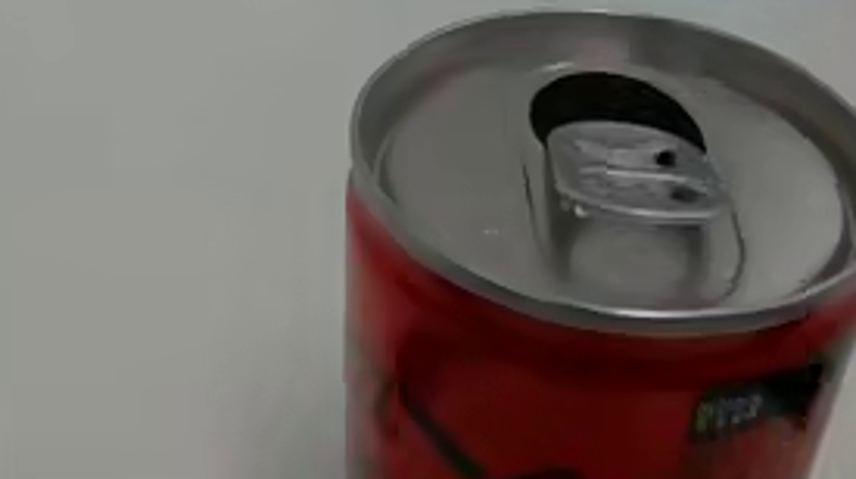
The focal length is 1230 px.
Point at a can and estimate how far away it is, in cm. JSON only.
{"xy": [596, 340], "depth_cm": 9.8}
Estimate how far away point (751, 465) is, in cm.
11.0
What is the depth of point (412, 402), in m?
0.111
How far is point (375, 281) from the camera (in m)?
0.110
